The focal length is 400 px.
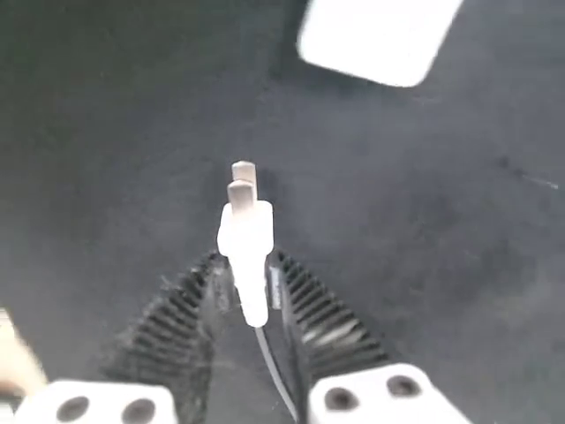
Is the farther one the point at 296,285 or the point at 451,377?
the point at 451,377

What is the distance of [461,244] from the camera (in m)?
0.144

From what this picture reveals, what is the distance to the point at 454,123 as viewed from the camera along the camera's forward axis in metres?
0.123

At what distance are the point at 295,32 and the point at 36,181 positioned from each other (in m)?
0.097

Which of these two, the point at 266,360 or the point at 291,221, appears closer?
the point at 291,221

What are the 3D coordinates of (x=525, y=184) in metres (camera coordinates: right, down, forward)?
(0.081, -0.007, 0.132)

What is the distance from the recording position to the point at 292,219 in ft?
0.459

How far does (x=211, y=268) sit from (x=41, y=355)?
0.363 feet

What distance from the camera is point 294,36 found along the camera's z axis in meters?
0.112

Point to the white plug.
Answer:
[244,231]

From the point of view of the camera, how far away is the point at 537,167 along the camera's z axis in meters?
0.129

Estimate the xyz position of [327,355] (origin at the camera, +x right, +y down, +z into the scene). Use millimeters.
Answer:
(11, 32, 86)

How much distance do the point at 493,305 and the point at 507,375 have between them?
0.145 ft

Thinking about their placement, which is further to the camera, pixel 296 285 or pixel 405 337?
pixel 405 337

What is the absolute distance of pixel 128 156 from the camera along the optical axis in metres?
0.130

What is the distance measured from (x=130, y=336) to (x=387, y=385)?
2.17 inches

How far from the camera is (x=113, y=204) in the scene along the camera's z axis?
13.9 cm

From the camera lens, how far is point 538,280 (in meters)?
0.151
